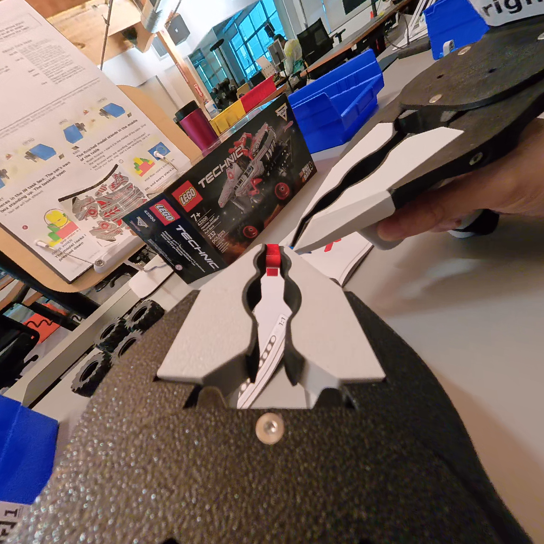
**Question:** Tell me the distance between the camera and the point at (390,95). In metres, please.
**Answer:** Around 0.546 m.

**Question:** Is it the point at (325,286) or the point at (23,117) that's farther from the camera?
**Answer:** The more distant is the point at (23,117).

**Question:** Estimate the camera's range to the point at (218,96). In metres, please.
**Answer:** Estimated at 2.136 m.

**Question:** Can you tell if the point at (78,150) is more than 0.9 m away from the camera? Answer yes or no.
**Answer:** No.

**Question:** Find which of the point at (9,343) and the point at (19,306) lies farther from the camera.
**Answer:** The more distant is the point at (19,306).

